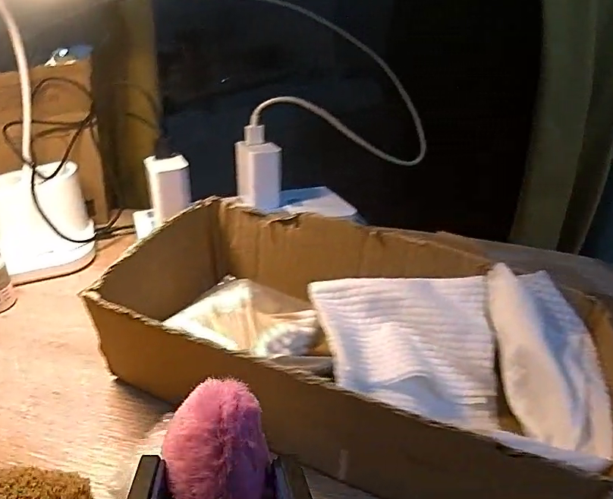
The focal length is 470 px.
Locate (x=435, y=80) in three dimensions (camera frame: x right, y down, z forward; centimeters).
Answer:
(24.4, -31.4, 80.2)

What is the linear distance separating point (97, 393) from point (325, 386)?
0.493 feet

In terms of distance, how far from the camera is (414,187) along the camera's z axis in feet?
2.85

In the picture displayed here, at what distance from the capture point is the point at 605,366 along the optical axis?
0.20m

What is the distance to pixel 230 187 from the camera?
0.73m

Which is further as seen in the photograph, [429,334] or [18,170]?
[18,170]

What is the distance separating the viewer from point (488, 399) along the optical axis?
226 mm

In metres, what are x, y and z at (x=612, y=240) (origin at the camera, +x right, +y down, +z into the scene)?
(0.661, -0.057, 0.852)

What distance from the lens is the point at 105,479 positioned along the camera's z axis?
18.6cm

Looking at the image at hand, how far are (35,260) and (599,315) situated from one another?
0.41 m

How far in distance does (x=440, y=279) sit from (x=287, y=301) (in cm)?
8.8

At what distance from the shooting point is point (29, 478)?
0.493 feet

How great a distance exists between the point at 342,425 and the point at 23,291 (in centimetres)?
29.1

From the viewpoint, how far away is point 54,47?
424 mm

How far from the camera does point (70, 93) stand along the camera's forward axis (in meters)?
0.37

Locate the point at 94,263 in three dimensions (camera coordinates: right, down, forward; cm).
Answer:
(-17.8, 0.7, 36.9)

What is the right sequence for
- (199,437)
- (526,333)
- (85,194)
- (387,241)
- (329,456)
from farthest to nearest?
(85,194)
(387,241)
(526,333)
(329,456)
(199,437)

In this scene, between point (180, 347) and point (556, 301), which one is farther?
point (556, 301)

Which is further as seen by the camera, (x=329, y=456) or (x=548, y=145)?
(x=548, y=145)

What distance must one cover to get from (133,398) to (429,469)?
0.16 meters

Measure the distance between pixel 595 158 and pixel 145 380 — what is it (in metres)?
0.88

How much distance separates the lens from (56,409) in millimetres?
222

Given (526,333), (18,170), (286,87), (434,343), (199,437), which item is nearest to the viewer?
(199,437)
